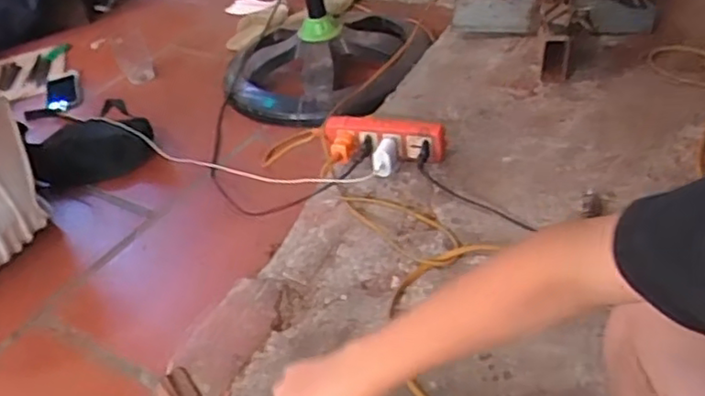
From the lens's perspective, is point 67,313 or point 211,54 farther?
point 211,54

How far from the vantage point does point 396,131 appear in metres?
0.963

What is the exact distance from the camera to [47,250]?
1.092 m

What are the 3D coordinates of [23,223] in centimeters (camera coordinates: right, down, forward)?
(-52.7, 4.0, 102.1)

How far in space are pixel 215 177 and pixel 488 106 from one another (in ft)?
1.593

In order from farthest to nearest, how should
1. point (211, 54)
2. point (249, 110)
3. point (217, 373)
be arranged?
point (211, 54), point (249, 110), point (217, 373)

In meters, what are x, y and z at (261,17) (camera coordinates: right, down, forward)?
(-0.227, -0.450, 1.593)

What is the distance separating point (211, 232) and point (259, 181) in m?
0.123

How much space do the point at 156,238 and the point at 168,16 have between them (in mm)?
849

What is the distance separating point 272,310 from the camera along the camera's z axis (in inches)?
31.79

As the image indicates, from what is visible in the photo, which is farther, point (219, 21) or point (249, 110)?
point (219, 21)

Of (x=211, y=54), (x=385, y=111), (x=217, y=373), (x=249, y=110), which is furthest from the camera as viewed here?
(x=211, y=54)

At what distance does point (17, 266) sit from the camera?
1.053 meters

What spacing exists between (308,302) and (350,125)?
0.309m

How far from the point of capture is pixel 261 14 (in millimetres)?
1604

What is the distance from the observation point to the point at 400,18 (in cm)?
151.1

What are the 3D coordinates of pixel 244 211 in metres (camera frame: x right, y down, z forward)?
(-0.179, 0.022, 1.054)

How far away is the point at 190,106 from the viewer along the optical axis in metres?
1.374

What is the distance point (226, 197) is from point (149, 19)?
842 mm

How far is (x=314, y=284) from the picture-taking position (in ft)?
2.771

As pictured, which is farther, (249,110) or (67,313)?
(249,110)

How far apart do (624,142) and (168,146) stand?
0.840 m

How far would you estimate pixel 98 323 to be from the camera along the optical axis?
3.114 feet
